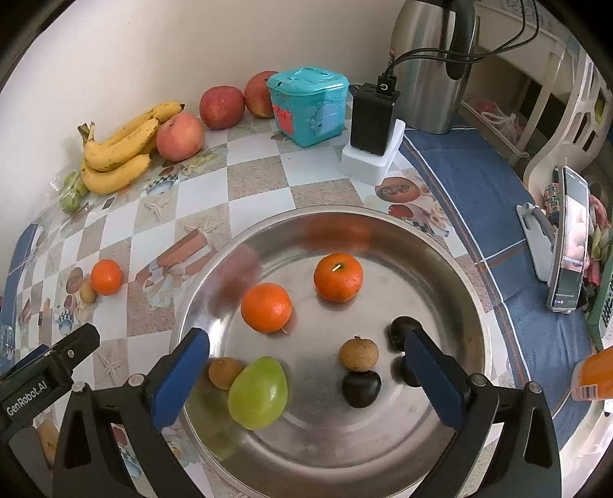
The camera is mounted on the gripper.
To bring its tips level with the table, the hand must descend 4.9 centimeters.
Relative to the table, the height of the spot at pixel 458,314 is 2.0 centimeters.
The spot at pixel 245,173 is 0.0 centimeters above the table.
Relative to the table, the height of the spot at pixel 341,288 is 2.4 centimeters.
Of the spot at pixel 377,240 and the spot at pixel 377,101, the spot at pixel 377,240 is lower.
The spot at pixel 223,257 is 3.1 centimeters above the table.
